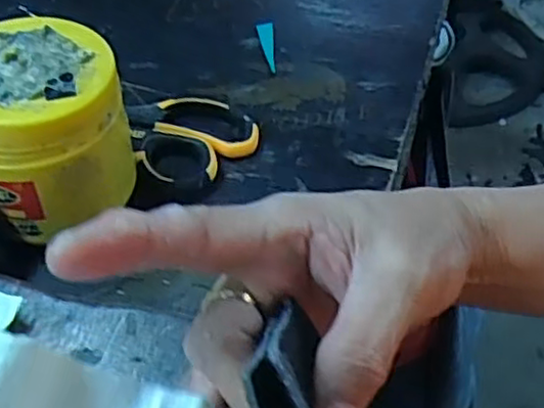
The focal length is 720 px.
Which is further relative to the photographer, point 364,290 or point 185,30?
point 185,30

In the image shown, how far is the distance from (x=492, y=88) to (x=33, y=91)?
1.383 meters

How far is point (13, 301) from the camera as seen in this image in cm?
34.6

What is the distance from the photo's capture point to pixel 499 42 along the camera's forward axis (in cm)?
161.9

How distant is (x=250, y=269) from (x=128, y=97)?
0.295 metres

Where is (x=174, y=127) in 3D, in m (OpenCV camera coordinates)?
(-0.063, -0.049, 0.458)

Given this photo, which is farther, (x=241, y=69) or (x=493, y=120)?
(x=493, y=120)

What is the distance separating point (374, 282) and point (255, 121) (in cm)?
25.1

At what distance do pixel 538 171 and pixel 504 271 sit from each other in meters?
1.268

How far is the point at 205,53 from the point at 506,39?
1.281 m

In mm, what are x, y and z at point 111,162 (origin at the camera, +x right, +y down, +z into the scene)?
(-87, -23, 386)

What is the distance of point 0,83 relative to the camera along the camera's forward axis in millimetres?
350

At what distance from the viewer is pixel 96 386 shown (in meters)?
0.221

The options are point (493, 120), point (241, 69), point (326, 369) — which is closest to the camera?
point (326, 369)

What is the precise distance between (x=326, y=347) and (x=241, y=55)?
1.107ft

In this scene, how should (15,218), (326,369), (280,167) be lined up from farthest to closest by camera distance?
(280,167) > (15,218) > (326,369)

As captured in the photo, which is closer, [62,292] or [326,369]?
[326,369]

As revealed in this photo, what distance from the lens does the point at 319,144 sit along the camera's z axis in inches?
18.26

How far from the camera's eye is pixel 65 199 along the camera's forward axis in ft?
1.233

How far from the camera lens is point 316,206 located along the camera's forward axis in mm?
248

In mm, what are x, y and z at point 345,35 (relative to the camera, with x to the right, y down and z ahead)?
(55, -128, 541)

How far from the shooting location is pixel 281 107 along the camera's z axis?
1.592 feet

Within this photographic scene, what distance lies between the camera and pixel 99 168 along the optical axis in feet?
1.237
